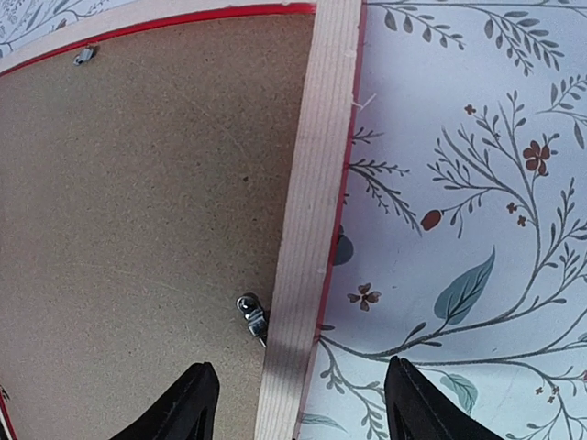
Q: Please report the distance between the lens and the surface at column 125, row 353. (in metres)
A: 0.135 meters
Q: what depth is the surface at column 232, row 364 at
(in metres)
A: 0.120 meters
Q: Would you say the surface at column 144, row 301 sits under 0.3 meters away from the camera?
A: Yes
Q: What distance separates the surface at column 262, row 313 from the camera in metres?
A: 0.115 meters
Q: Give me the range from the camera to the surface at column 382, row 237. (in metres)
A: 0.111 meters
